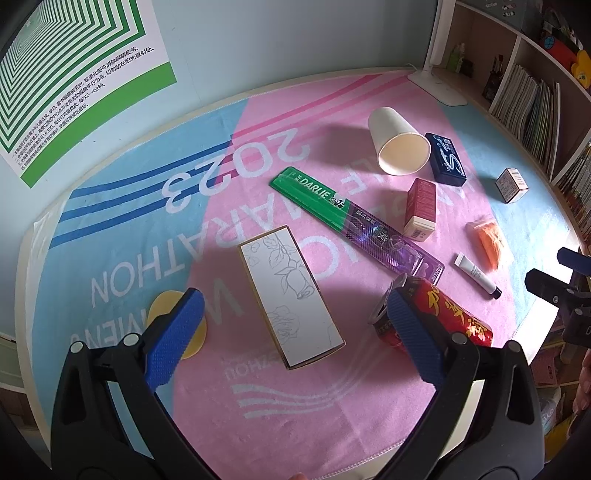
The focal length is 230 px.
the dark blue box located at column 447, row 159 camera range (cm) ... 26.6
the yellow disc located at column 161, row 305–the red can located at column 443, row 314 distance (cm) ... 26.6
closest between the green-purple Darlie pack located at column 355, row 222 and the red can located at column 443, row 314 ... red can
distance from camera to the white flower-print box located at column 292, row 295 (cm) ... 16.8
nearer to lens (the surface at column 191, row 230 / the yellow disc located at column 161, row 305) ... yellow disc located at column 161, row 305
